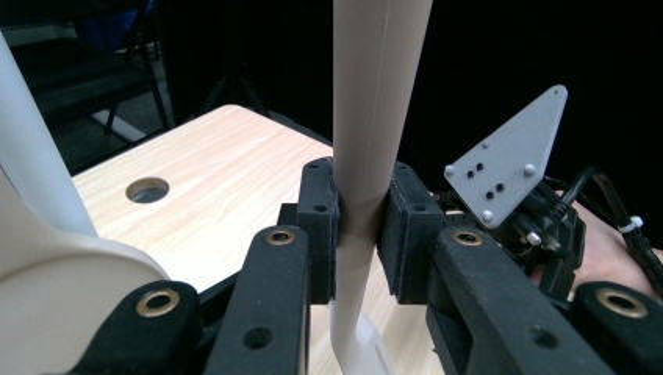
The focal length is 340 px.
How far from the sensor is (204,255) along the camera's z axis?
0.369m

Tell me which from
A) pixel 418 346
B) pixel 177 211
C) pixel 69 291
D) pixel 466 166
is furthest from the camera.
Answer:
pixel 177 211

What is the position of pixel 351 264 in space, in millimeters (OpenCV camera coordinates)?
(7, 25, 112)

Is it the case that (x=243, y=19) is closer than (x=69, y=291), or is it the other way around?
(x=69, y=291)

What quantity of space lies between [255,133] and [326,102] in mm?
916

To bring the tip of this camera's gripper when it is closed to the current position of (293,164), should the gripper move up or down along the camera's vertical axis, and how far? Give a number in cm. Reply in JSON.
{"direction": "up", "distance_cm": 3.7}

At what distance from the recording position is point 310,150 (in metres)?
0.556

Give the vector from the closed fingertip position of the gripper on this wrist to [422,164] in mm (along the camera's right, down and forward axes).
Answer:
(355, -94, 1242)

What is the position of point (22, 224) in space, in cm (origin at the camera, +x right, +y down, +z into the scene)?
(-11.1, 1.3, 12.1)

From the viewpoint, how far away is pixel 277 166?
0.510 metres

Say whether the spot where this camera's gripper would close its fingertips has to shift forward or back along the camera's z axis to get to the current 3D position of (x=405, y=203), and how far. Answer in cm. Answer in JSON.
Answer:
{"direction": "back", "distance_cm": 2.6}

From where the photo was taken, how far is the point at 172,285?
0.063m

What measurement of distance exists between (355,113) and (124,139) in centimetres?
170.8

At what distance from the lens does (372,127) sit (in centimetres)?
7.7

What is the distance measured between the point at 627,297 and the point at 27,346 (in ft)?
0.710

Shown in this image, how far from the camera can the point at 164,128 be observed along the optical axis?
1308 millimetres

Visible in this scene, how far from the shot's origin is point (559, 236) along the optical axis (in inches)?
8.09

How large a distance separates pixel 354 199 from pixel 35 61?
1347 millimetres

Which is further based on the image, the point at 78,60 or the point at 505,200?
the point at 78,60

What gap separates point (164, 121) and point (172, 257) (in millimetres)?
1094

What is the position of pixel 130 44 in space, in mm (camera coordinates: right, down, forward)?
(-682, -488, 1145)

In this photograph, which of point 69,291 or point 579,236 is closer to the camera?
point 69,291

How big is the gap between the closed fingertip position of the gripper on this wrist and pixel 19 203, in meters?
0.118

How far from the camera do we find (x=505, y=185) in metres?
0.197

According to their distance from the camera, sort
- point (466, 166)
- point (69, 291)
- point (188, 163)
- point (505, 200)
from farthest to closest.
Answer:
point (188, 163)
point (466, 166)
point (505, 200)
point (69, 291)

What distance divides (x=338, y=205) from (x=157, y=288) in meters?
0.050

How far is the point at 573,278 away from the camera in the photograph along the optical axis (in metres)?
0.210
